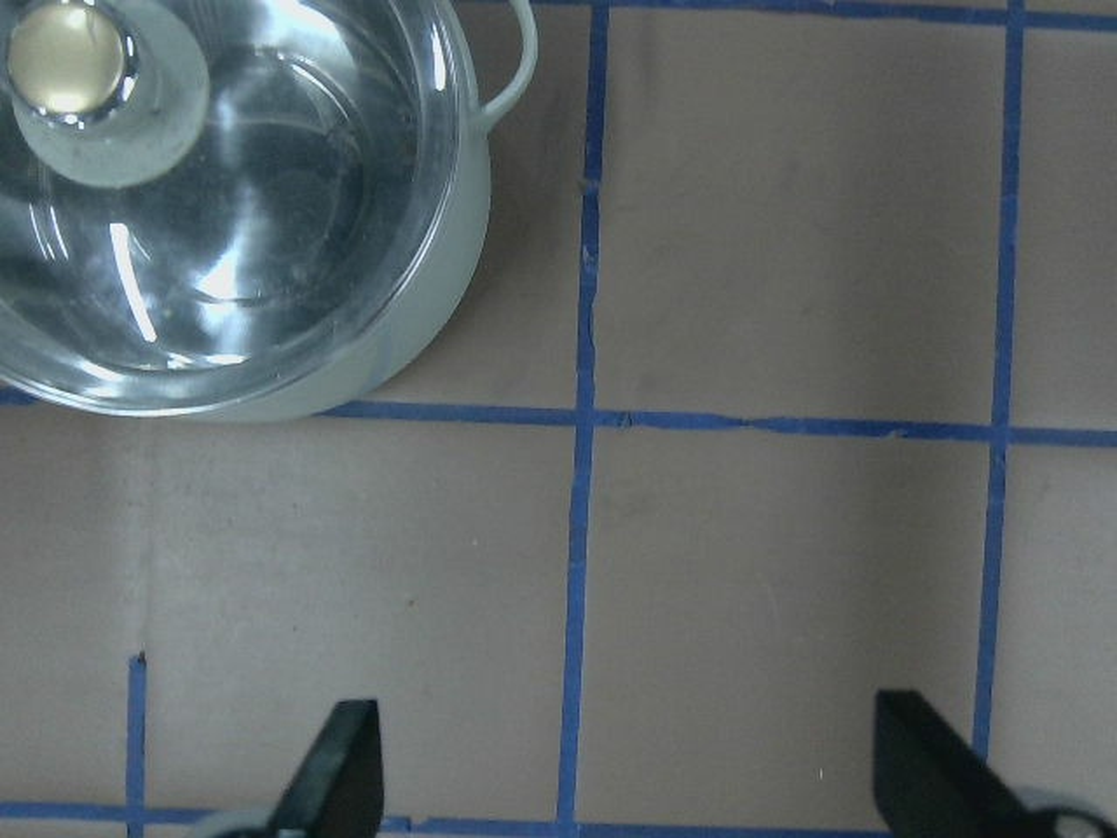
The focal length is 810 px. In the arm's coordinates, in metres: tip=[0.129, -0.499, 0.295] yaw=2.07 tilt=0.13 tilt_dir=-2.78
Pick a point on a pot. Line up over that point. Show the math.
Pot: at (292, 201)
Spot straight below the gripper: (577, 530)
Offset right in the image ≈ -0.136 m
Offset up in the image ≈ 0.170 m
Image right, in the arm's axes = (cos(yaw), sin(yaw)) = (cos(2.07), sin(2.07)) = (-0.479, 0.878)
Image up, in the arm's axes = (-sin(yaw), cos(yaw)) = (-0.878, -0.479)
Move = offset right × image right + offset up × image up = -0.136 × (-0.479, 0.878) + 0.170 × (-0.878, -0.479) = (-0.084, -0.201) m
Goal = tip + move = (0.129, -0.499) + (-0.084, -0.201) = (0.045, -0.700) m
Distance to move = √((-0.084)² + (-0.201)²) = 0.218 m
Already lined up (within 0.02 m)? 0.218 ≥ 0.02, so no
